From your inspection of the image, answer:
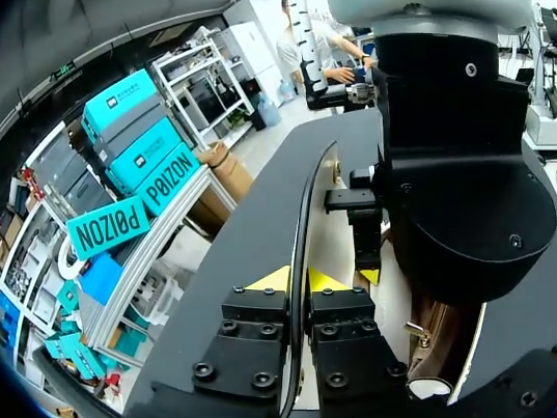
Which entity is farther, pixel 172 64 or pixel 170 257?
pixel 172 64

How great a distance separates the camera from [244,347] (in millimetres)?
65

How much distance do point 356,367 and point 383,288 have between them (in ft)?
0.637

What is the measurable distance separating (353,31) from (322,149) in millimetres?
4271

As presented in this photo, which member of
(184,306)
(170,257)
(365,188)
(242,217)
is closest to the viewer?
(365,188)

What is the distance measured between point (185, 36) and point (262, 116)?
289.0cm

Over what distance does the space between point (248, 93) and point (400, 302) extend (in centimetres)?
398.2

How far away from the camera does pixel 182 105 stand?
257.2 cm

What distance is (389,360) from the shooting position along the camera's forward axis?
0.052m

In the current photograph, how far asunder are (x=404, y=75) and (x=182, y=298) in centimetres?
49.4

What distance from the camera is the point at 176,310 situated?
1.279 feet

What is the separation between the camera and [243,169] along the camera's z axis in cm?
114.0

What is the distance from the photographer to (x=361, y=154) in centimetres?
45.8

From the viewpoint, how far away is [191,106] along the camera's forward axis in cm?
263.6

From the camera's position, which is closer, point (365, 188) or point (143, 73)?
point (365, 188)

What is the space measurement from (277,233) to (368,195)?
0.962 feet

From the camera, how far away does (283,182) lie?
1.742 ft

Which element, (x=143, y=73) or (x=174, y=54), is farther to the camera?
(x=174, y=54)

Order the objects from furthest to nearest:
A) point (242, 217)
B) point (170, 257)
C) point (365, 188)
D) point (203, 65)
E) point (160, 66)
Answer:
point (203, 65), point (160, 66), point (170, 257), point (242, 217), point (365, 188)

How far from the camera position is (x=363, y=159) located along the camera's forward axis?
440 mm

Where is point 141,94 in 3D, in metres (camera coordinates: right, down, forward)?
(-0.633, -0.488, 0.748)

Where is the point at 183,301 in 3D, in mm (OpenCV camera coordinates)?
(-202, 195, 402)

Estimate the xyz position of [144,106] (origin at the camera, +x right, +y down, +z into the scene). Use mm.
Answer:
(-611, -436, 768)
